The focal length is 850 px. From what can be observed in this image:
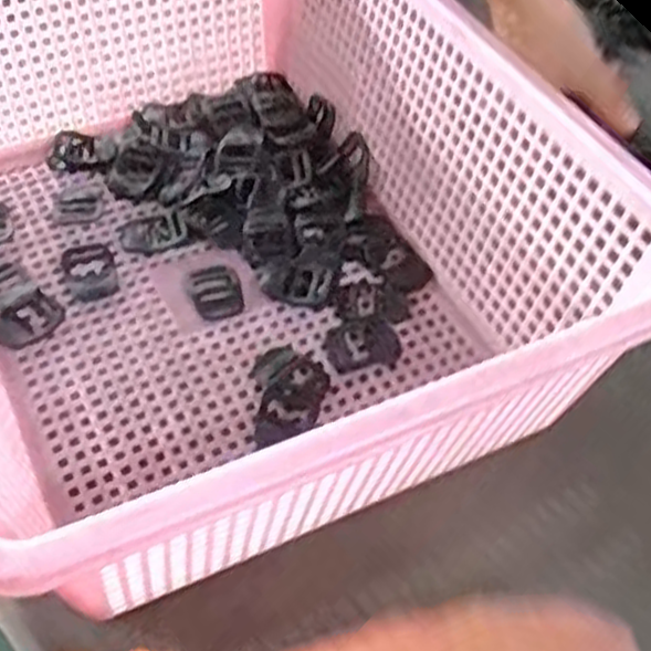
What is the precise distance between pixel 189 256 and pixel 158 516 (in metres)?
0.271

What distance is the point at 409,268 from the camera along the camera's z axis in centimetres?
50.7

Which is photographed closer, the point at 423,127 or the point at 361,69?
the point at 423,127

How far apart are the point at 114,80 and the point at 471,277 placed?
27.7 centimetres

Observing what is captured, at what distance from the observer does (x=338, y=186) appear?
54.0 centimetres

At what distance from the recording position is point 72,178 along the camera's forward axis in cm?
54.6

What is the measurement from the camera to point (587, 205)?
395mm

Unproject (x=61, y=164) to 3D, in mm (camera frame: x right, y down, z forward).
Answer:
(-173, -105, 551)

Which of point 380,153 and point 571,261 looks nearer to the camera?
point 571,261

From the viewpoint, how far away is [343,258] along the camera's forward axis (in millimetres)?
506

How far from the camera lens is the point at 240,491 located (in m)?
0.262

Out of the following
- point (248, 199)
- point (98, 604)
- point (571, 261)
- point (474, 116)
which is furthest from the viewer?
point (248, 199)

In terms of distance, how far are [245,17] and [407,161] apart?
17.4 cm

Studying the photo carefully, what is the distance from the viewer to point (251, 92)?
1.959 feet

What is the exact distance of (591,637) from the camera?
0.997 feet

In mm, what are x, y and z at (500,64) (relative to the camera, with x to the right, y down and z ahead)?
(84, -127, 427)

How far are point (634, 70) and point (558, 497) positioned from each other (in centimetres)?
40.6

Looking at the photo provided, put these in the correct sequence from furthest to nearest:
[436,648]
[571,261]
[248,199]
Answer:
1. [248,199]
2. [571,261]
3. [436,648]

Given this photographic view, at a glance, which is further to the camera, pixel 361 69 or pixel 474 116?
pixel 361 69

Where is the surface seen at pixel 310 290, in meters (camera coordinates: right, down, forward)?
(-0.009, -0.020, 0.484)

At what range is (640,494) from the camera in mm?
421

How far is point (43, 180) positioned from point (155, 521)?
1.166 feet

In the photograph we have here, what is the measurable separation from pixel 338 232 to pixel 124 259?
5.09 inches
